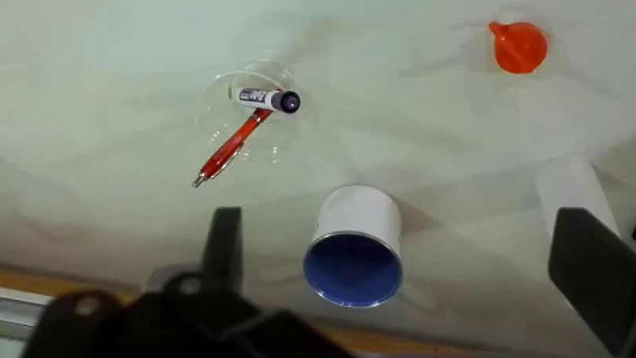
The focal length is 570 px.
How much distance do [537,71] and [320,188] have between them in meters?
0.24

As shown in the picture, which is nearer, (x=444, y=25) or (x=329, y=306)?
(x=444, y=25)

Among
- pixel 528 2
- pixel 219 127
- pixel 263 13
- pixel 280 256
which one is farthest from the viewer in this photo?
pixel 280 256

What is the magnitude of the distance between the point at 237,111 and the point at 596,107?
333 mm

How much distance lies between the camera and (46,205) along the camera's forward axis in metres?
0.68

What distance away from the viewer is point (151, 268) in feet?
2.34

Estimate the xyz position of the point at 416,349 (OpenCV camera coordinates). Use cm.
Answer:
(11.7, 20.5, 70.6)

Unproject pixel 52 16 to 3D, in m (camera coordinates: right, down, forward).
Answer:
(-0.260, -0.159, 0.546)

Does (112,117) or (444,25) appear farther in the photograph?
(112,117)

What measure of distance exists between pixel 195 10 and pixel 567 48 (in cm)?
33.0

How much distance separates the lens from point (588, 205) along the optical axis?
0.50 metres

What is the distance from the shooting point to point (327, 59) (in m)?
0.53

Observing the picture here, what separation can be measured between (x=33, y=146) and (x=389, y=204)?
0.40 meters

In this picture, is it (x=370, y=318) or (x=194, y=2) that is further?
(x=370, y=318)

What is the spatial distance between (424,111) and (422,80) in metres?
0.03

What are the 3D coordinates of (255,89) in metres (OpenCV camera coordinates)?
(-0.058, -0.082, 0.517)

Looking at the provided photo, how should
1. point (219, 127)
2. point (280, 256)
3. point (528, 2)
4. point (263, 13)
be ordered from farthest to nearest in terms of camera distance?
point (280, 256), point (219, 127), point (263, 13), point (528, 2)

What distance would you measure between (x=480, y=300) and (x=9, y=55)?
57.7cm

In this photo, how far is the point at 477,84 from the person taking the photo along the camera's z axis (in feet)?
1.73

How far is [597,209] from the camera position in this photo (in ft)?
1.63

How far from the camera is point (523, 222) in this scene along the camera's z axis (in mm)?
601

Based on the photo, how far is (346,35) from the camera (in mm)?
519

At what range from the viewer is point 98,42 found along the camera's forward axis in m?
0.55
